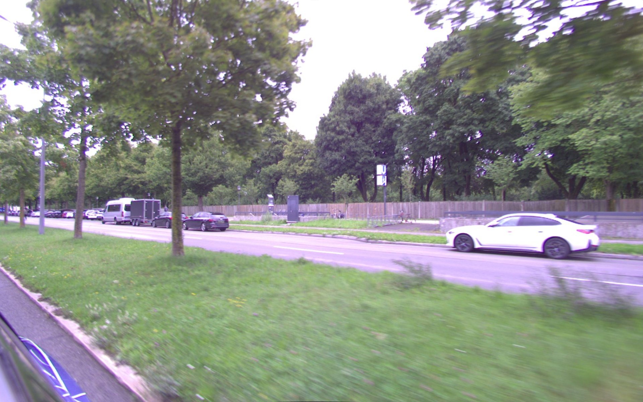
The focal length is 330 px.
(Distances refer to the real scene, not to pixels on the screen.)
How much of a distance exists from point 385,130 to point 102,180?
45.6 meters

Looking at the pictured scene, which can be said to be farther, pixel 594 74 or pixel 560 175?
pixel 560 175

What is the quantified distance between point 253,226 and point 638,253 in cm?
2115

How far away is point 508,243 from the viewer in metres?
11.6

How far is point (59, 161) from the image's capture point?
22421 millimetres

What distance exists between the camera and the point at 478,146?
36.0 metres

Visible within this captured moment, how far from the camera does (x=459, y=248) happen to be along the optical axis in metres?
12.6

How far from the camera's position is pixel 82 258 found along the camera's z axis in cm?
852

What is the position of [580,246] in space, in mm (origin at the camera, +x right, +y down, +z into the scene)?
(8165, 1388, 10320)

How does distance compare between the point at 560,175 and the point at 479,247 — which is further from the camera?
the point at 560,175

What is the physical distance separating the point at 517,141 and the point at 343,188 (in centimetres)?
1755

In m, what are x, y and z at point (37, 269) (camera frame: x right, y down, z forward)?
(-5.62, 1.36, 6.73)

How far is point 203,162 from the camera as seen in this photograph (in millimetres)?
36498

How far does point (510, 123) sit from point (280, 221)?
70.0 feet

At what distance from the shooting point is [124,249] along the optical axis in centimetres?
1033

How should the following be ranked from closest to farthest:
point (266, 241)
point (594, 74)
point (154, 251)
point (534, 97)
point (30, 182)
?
point (594, 74) < point (534, 97) < point (154, 251) < point (266, 241) < point (30, 182)

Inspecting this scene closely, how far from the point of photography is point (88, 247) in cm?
1057

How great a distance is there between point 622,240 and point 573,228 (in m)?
4.43

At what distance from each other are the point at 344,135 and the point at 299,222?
18110mm

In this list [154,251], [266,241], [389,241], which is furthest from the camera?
[389,241]

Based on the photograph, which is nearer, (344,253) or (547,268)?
(547,268)

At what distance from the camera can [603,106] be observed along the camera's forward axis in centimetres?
1953

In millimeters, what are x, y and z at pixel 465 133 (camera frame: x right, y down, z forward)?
(13574, -5912, 30412)
